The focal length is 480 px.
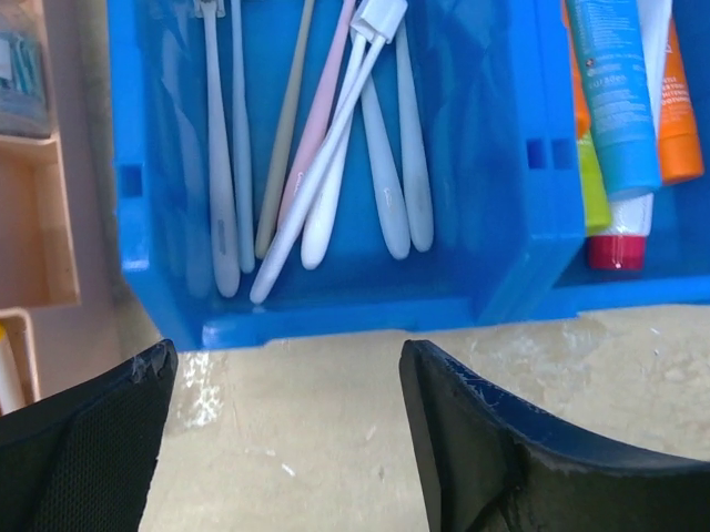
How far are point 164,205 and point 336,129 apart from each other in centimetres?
11.5

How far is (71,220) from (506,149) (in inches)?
7.75

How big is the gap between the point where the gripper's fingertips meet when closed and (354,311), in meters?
0.075

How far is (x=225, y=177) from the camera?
256 mm

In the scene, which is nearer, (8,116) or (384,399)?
(8,116)

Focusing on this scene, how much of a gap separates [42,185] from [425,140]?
210 mm

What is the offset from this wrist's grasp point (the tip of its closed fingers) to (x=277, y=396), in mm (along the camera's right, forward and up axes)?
(-26, 121, -48)

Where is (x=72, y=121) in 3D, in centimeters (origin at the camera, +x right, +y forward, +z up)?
(-14.7, 23.7, 7.5)

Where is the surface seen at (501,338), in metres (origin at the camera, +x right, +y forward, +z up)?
(0.086, 0.287, -0.043)

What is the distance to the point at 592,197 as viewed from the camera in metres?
0.230

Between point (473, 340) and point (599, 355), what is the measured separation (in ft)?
0.258

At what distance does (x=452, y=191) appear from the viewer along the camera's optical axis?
0.246 meters

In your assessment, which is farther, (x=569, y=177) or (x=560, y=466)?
(x=569, y=177)

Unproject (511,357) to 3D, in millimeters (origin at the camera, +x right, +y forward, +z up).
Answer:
(92, 287, -54)

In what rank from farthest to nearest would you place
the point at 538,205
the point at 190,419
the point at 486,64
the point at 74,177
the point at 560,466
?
the point at 190,419 > the point at 74,177 > the point at 486,64 > the point at 538,205 > the point at 560,466

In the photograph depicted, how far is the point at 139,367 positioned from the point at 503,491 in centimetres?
8.6

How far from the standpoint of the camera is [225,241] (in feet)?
0.837

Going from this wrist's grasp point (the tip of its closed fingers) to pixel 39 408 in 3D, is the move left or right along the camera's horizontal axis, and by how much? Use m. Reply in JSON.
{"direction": "left", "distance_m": 0.043}

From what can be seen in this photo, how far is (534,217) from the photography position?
17.3 centimetres

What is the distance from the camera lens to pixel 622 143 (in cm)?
23.9

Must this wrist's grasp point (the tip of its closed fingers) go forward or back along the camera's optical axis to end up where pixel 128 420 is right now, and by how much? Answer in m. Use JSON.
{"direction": "back", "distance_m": 0.042}

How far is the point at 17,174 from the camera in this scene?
0.729 ft

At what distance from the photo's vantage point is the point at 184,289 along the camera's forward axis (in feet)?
0.632

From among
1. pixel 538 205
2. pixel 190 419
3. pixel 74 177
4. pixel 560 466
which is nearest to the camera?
pixel 560 466

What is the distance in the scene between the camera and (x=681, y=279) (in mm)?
242

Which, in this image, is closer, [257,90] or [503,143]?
[503,143]

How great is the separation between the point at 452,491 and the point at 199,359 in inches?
7.43
